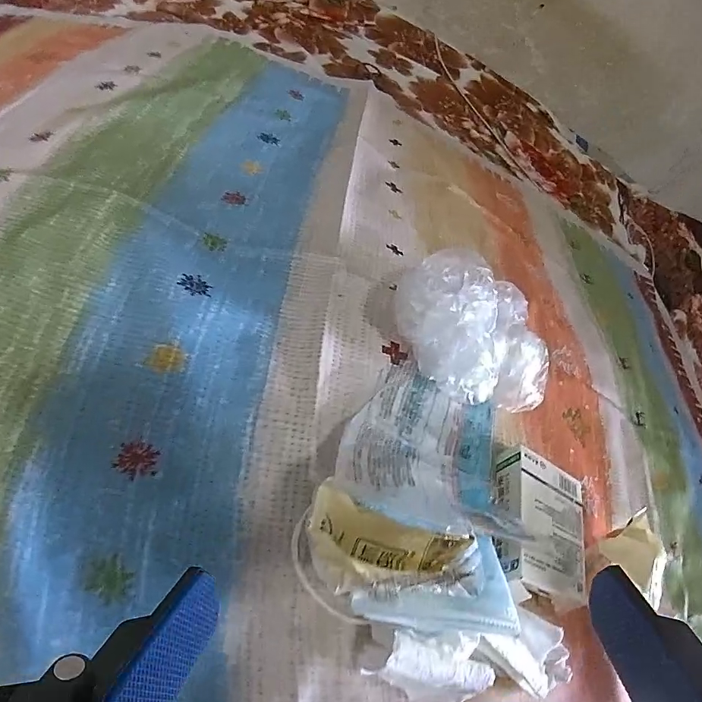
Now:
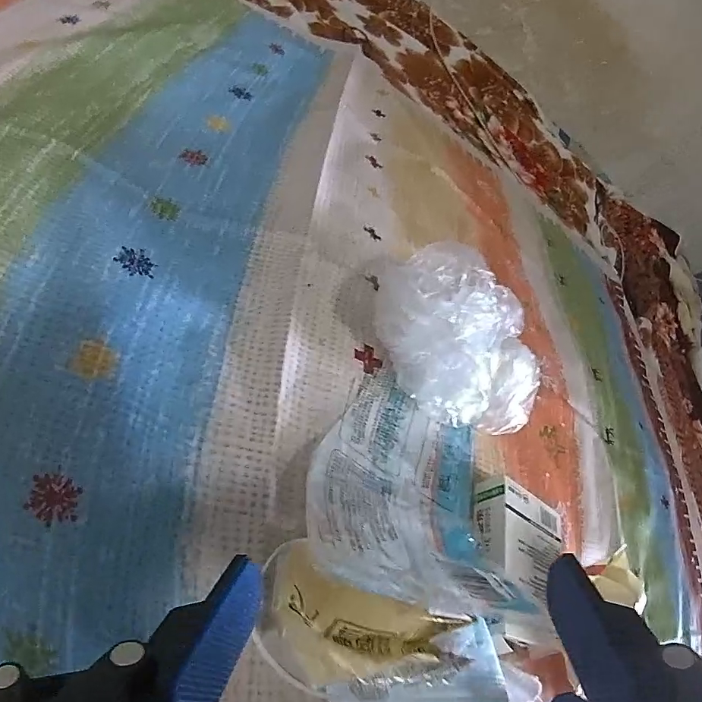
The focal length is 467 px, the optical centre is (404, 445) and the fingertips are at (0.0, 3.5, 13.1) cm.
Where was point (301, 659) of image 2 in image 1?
[329, 574]
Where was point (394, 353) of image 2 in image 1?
[413, 344]
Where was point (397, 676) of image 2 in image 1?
[408, 585]
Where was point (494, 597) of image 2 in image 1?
[511, 545]
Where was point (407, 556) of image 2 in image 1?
[425, 502]
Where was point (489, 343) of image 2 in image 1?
[491, 327]
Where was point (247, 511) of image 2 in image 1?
[293, 471]
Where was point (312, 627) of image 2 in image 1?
[339, 545]
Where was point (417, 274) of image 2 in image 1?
[427, 276]
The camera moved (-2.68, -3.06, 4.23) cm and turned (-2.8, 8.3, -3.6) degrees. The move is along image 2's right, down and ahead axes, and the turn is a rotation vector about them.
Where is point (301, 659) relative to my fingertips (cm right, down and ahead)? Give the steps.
Match in image 1: (329, 574)
Lens distortion: too large to triangulate
Depth ≈ 13.5 cm
Right of the camera ≈ -3.3 cm
Down from the camera ≈ 6.8 cm
From the fingertips = (right, down, depth) - fingertips = (-3.3, 6.8, 13.5) - (0.0, 3.5, 13.1) = (-3.3, 3.3, 0.4) cm
Would closing now pinch that exact spot? no
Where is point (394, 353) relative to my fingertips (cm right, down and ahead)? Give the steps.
Match in image 1: (413, 344)
Lens distortion: small
Corrected for the turn = (413, 344) rotated by (2.8, -8.3, 3.6) degrees = (352, 318)
Shift in x = 352 - 394 = -42 px
Pixels from centre = 352 - 404 = -52 px
Depth = (focal length * move right - pixels from centre * move ahead) / shift = (467 * (-2.68) - (-52) * 4.23) / (-42) = (-1251.56 - (-219.96)) / (-42) = -1031.6 / (-42) = 24.6 cm
Right of the camera = (x - centre x) * depth / focal length = (394 - 404) * 24.6 / 467 = -0.5 cm
Down from the camera = (y - centre y) * depth / focal length = (353 - 445) * 24.6 / 467 = -4.8 cm
From the fingertips = (right, down, depth) - fingertips = (-0.5, -4.8, 24.6) - (0.0, 3.5, 13.1) = (-0.5, -8.3, 11.5) cm
Would closing now pinch that exact spot? no
